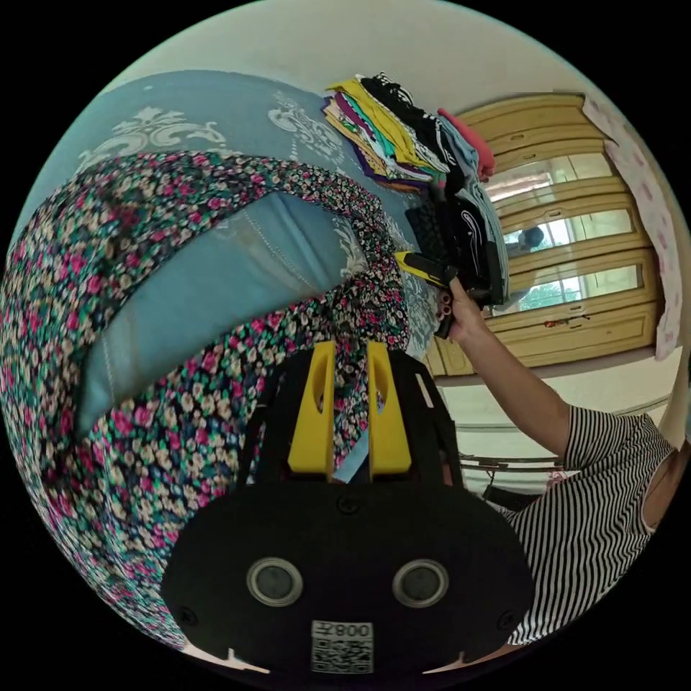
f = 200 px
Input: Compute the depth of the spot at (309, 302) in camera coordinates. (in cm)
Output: ~36.3 cm.
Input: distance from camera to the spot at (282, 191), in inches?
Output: ~15.7 in.
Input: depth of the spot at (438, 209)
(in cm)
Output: ~83.1 cm.
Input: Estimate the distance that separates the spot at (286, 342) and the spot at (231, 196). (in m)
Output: ~0.327 m.
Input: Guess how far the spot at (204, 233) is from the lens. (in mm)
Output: ~275 mm.
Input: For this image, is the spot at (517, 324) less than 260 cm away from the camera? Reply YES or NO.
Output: YES.
